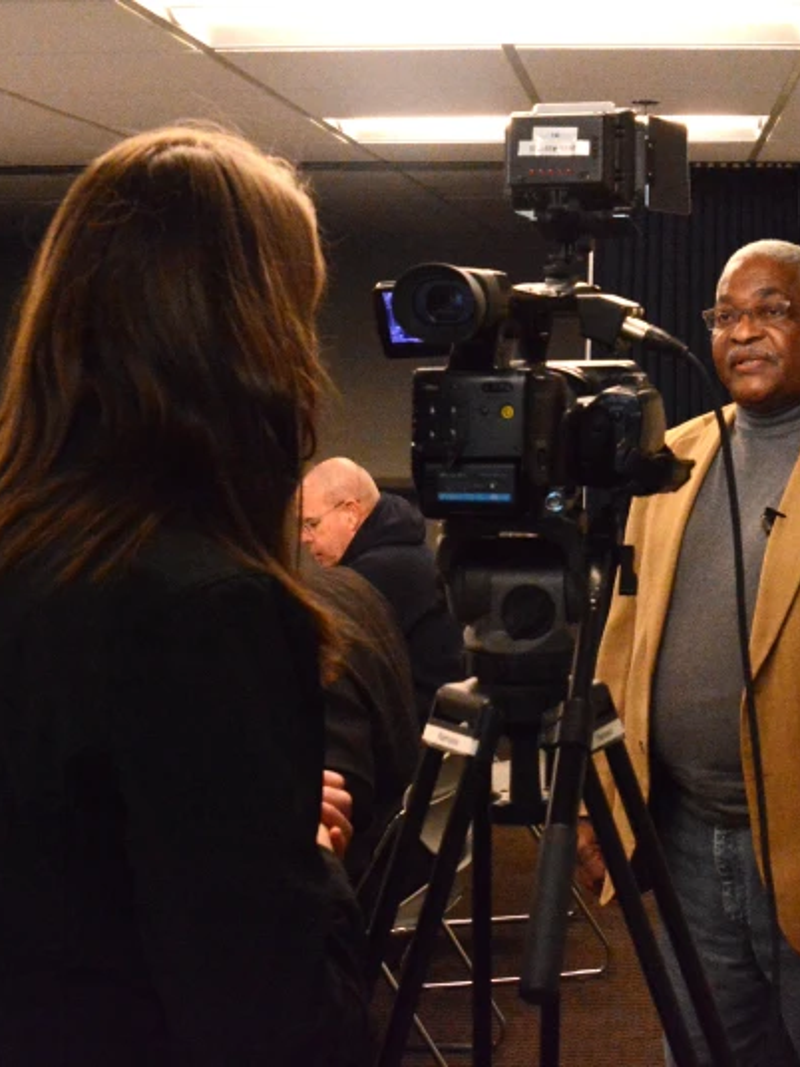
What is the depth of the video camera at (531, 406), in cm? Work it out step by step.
Opposite edges: (531, 110), (531, 530)
Real size ≈ 39.6 cm
Size in pixels = 530 - 110 = 420 px
Focal length ≈ 1340 px
Depth = focal length × real size / size in pixels = 1340 × 39.6 / 420 = 126.3 cm
